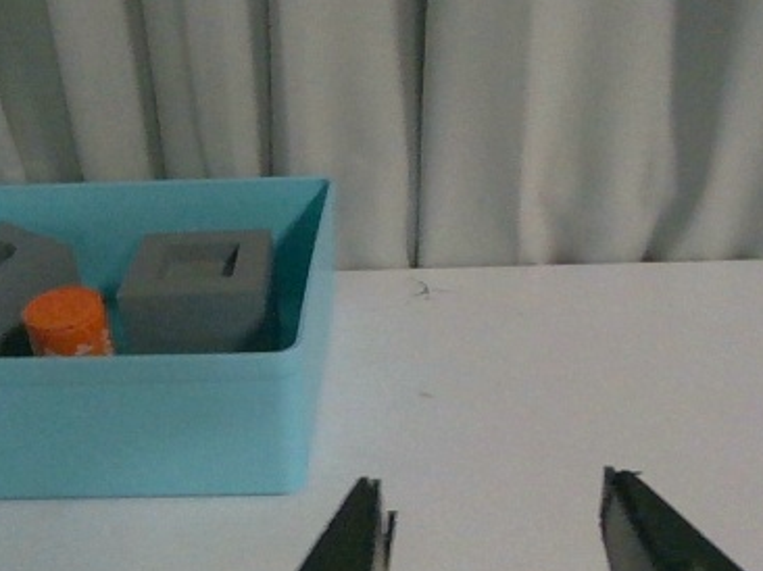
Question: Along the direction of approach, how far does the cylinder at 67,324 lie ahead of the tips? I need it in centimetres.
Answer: roughly 33.6 cm

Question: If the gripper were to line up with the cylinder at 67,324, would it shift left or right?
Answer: left

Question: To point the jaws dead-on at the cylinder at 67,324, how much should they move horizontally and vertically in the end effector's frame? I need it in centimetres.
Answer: left: 19.8 cm and down: 18.2 cm

